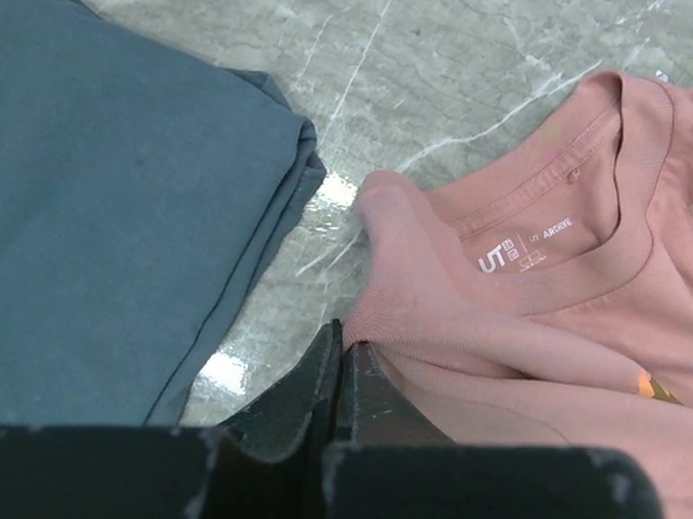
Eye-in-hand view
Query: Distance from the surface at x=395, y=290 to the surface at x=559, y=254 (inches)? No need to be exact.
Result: roughly 5 inches
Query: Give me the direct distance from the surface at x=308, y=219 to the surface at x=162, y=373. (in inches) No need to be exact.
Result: roughly 4 inches
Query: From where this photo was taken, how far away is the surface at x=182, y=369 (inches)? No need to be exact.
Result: roughly 10 inches
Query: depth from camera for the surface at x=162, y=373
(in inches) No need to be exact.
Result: roughly 9 inches
